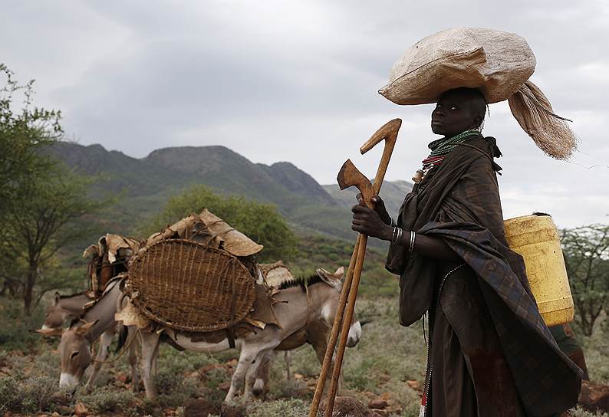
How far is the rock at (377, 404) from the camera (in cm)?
678.5
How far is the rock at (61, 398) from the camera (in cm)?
631.4
